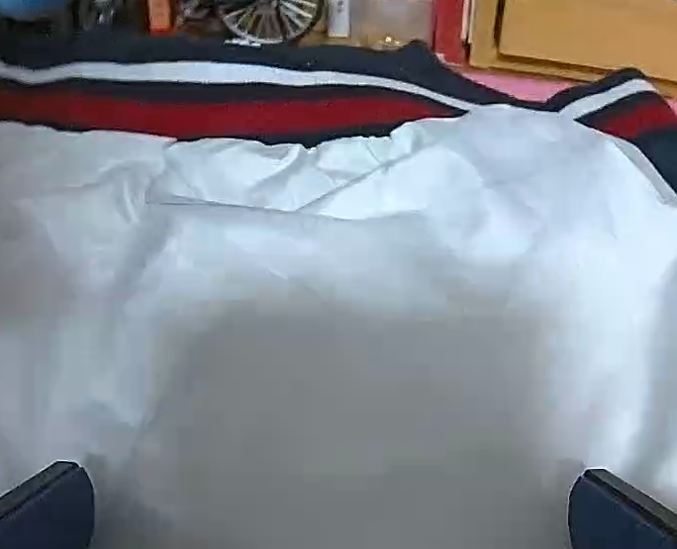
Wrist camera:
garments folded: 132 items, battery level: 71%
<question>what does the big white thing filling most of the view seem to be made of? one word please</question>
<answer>fabric</answer>
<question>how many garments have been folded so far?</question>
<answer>132 items have been folded so far.</answer>
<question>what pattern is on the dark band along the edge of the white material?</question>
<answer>it has a white stripe and a red stripe running along it.</answer>
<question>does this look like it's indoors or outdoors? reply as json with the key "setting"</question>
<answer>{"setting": "indoors"}</answer>
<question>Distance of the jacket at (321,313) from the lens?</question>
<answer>roughly 168 mm</answer>
